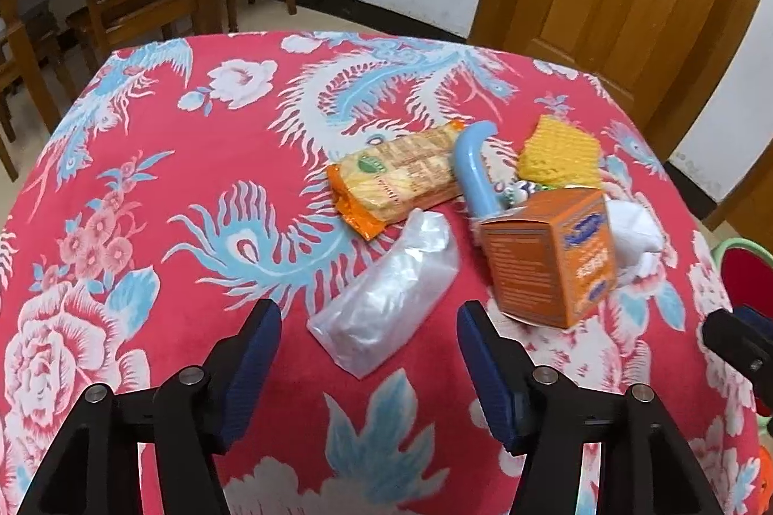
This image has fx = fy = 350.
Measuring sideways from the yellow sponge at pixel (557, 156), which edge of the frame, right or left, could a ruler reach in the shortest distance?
right
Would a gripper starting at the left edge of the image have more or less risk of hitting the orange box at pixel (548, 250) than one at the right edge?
less
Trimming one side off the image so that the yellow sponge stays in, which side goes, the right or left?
left
